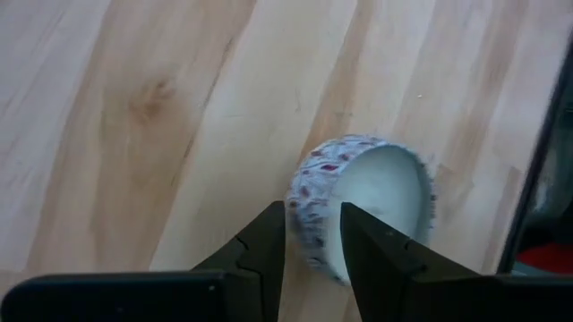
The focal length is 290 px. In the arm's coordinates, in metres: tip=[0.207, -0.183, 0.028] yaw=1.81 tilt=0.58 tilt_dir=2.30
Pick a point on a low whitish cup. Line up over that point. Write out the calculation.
Low whitish cup: pixel (367, 192)
Going straight down, the gripper lands at: (312, 213)
Error right in the image ~ 0.030 m
Error up in the image ~ 0.004 m
Image right, in the arm's axes = (cos(yaw), sin(yaw)) = (cos(1.81), sin(1.81)) = (-0.237, 0.972)
Image up, in the arm's axes = (-sin(yaw), cos(yaw)) = (-0.972, -0.237)
Move = error right * image right + error up * image up = 0.030 * (-0.237, 0.972) + 0.004 * (-0.972, -0.237) = (-0.011, 0.028) m
Target = tip + move = (0.207, -0.183) + (-0.011, 0.028) = (0.196, -0.155) m
Length of the move = sqrt((-0.011)**2 + 0.028**2) = 0.030 m
Already lined up (within 0.02 m)? 0.030 >= 0.02, so no
